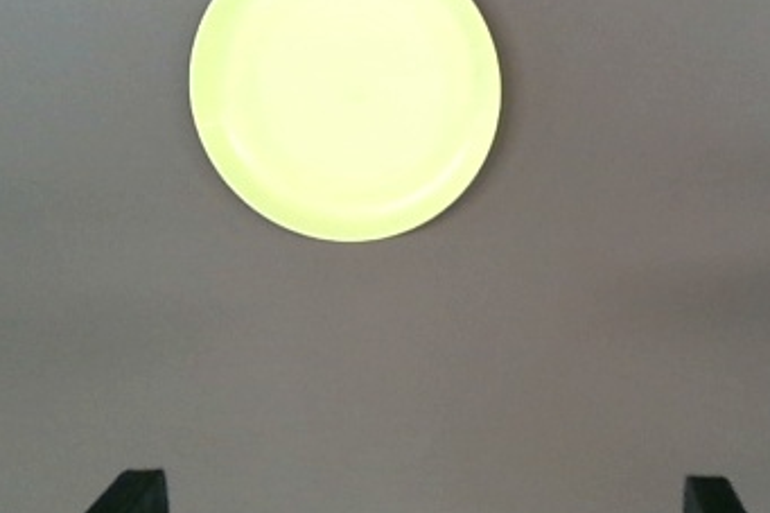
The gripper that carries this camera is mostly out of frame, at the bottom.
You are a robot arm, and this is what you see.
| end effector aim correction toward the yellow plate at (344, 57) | left 3 inches, up 4 inches |
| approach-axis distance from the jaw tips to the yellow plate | 15 inches |
